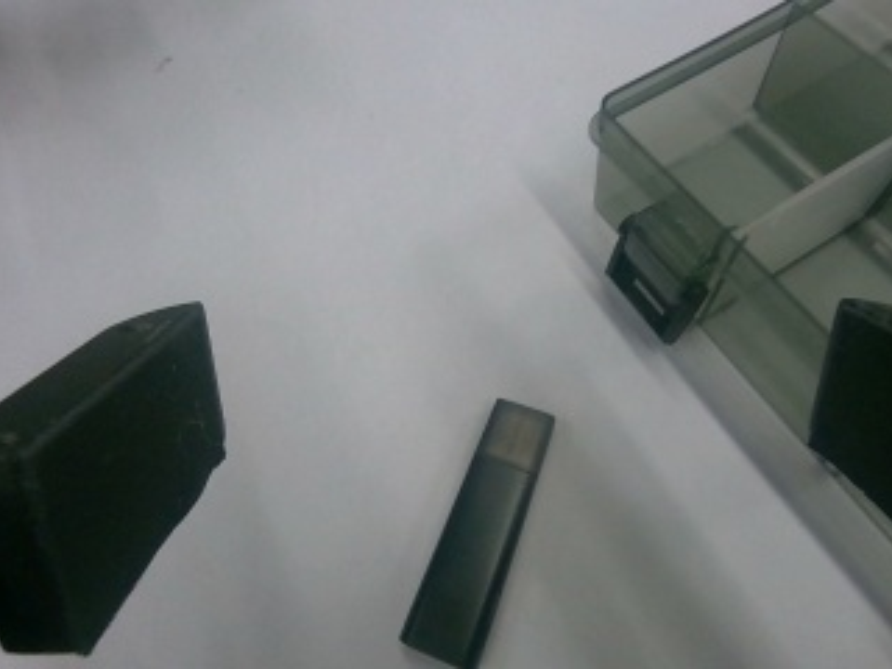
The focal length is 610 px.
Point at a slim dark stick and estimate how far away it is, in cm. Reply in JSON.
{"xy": [480, 547], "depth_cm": 13.8}
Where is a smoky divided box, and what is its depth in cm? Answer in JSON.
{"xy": [846, 210], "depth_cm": 15.7}
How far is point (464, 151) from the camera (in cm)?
19.9
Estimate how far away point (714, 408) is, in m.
0.154
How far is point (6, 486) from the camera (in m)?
0.053
